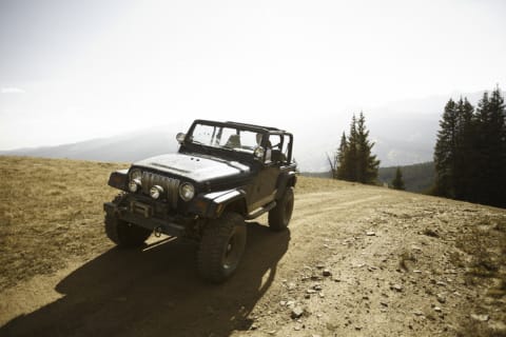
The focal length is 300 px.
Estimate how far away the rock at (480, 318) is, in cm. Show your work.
Edge pixels: (471, 316), (488, 317)
Real span ≈ 23.7 cm
Span in the image = sqrt((488 - 471)^2 + (317 - 316)^2) = 17 px
Distance from the camera = focal length * real span / span in the image = 300 * 23.7 / 17 = 418.2 cm
